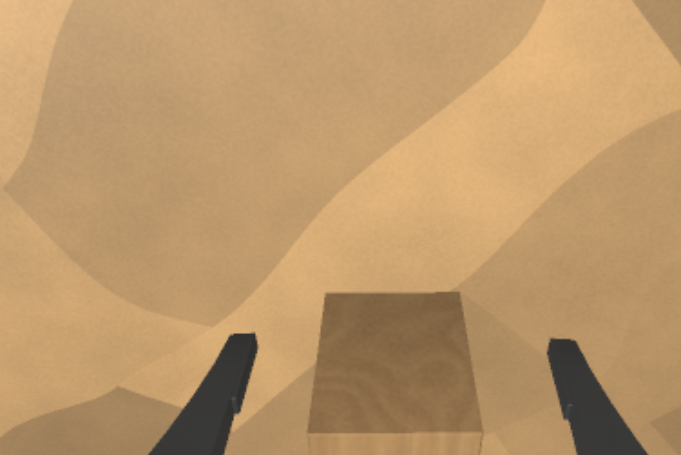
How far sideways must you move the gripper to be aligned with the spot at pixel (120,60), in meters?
For the spot at pixel (120,60): 0.055 m left.
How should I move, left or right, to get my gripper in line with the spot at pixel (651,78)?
That's right.
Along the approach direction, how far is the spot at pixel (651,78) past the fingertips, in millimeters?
Still 20 mm.
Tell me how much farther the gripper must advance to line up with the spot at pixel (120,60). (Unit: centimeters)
Approx. 1.7 cm.
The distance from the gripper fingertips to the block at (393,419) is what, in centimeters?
2.1 cm, roughly.
